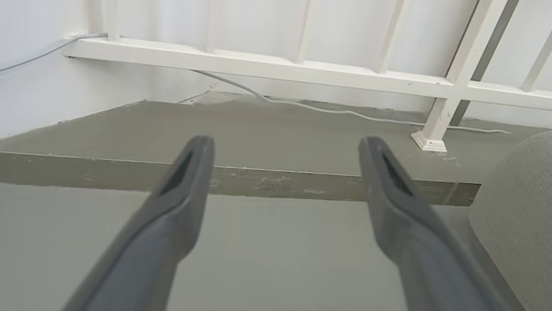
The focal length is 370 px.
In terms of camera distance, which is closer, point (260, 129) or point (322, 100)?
point (260, 129)

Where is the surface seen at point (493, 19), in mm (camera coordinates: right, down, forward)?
(466, -292, 763)

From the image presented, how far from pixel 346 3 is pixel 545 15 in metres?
0.547

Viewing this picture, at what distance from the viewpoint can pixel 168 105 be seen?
2.991ft

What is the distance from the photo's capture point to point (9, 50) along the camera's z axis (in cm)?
61.4

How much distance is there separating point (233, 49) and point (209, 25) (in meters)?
0.275

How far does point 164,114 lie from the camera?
0.872 meters

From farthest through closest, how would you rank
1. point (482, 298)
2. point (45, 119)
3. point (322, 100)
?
point (322, 100) > point (45, 119) > point (482, 298)

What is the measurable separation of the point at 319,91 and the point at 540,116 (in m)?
0.727

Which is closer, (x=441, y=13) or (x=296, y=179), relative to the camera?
(x=296, y=179)

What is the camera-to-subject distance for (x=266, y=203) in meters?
0.787

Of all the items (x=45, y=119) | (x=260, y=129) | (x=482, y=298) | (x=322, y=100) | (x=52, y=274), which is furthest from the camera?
(x=322, y=100)

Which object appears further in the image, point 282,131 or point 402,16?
point 282,131

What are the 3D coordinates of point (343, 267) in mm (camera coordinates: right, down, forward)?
(124, 206, 693)

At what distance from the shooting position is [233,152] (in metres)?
0.794

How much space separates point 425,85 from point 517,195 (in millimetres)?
338

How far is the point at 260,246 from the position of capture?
698 millimetres

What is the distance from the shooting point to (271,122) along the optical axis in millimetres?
922

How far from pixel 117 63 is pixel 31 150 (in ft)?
0.825

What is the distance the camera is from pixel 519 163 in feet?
1.951

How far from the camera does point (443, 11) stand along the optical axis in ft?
3.270

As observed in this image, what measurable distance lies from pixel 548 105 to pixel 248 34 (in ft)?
2.583

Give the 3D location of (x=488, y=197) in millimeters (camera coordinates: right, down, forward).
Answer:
(370, 73, 644)
